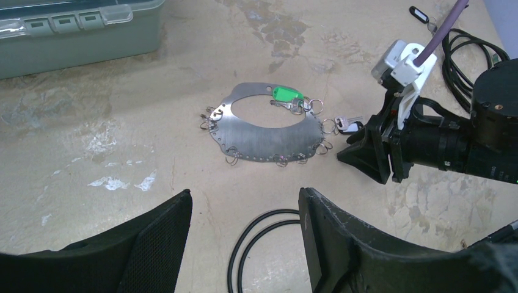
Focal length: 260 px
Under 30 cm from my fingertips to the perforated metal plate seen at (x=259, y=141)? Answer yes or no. Yes.
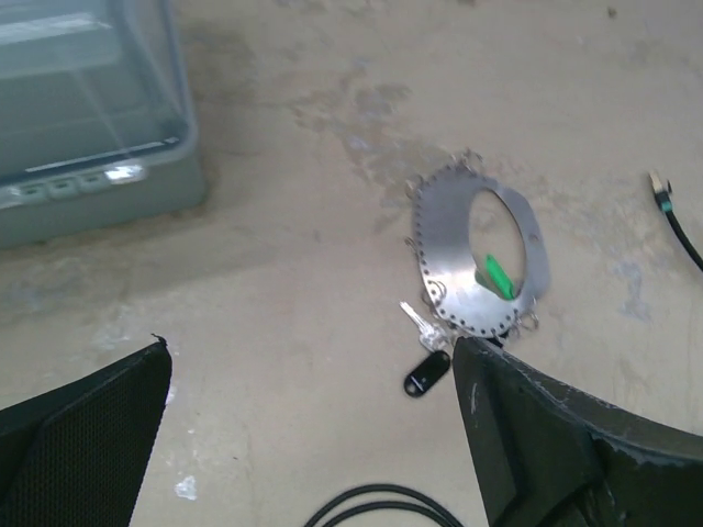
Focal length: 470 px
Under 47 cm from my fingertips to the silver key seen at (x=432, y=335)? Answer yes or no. Yes.
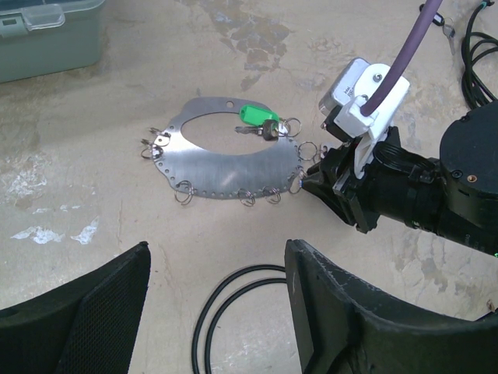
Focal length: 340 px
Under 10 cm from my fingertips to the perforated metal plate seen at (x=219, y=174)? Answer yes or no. No.
